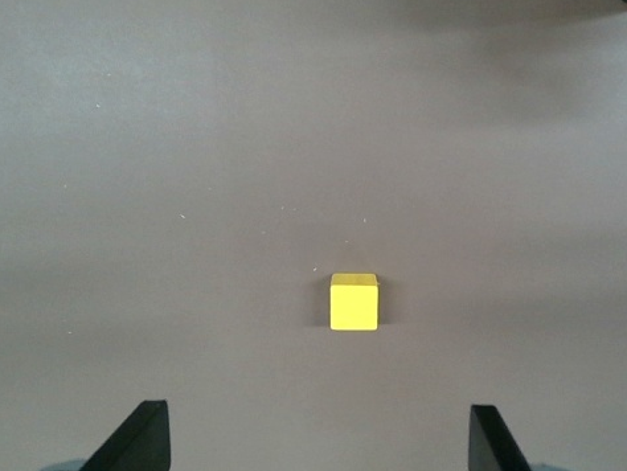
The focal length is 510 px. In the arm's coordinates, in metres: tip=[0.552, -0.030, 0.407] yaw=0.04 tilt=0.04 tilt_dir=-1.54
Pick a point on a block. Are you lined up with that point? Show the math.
Block: pixel (356, 303)
Where the gripper would land: (344, 226)
Offset right in the image ≈ 0.013 m
Offset up in the image ≈ -0.074 m
Image right, in the arm's axes = (cos(yaw), sin(yaw)) = (cos(0.04), sin(0.04)) = (0.999, 0.040)
Image up, in the arm's axes = (-sin(yaw), cos(yaw)) = (-0.040, 0.999)
Move = offset right · image right + offset up · image up = 0.013 · (0.999, 0.040) + (-0.074) · (-0.040, 0.999) = (0.016, -0.073) m
New position = tip + move = (0.552, -0.030) + (0.016, -0.073) = (0.568, -0.103) m
Length of the move = √(0.016² + (-0.073)²) = 0.075 m
Lined up (within 0.02 m)? 0.075 ≥ 0.02, so no
